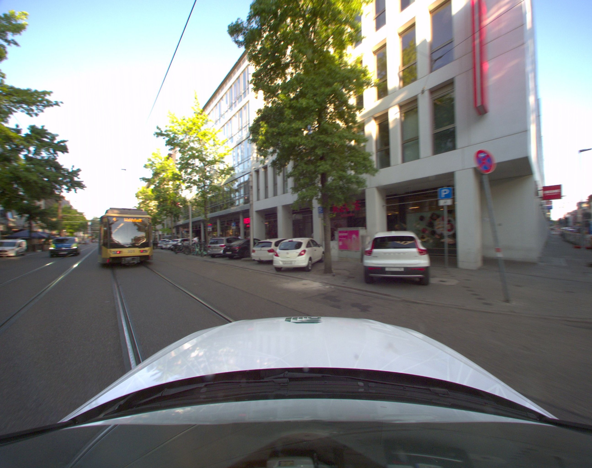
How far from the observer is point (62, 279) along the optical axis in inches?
358

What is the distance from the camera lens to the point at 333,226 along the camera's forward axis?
18172 millimetres

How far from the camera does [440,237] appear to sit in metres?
12.4

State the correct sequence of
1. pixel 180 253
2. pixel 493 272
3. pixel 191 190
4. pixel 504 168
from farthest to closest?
1. pixel 180 253
2. pixel 191 190
3. pixel 504 168
4. pixel 493 272

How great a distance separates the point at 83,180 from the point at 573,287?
39609mm

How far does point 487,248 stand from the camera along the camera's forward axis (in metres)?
10.7

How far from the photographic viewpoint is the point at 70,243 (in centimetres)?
2254

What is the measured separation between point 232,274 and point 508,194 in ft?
42.4

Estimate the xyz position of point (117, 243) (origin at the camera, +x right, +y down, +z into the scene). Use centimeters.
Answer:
(-961, 58, 1163)

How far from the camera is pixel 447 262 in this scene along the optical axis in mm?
9172

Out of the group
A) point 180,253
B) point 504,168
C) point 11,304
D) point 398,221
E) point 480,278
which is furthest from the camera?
point 180,253

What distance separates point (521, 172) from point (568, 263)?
4549mm

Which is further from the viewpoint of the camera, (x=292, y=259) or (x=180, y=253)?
(x=180, y=253)

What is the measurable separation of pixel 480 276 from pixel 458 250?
165 centimetres

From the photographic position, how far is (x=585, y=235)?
18.4 meters

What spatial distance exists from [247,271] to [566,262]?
14.6 metres

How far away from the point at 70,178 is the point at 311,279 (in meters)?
31.9

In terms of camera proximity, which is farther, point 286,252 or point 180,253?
point 180,253

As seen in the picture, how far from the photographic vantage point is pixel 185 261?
49.8 feet

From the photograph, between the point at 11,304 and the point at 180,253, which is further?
the point at 180,253

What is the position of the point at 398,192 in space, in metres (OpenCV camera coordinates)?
(6.04, -2.44, 13.58)

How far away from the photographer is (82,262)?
15679 millimetres

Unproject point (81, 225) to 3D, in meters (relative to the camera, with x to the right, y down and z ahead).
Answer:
(-66.44, -2.15, 67.19)
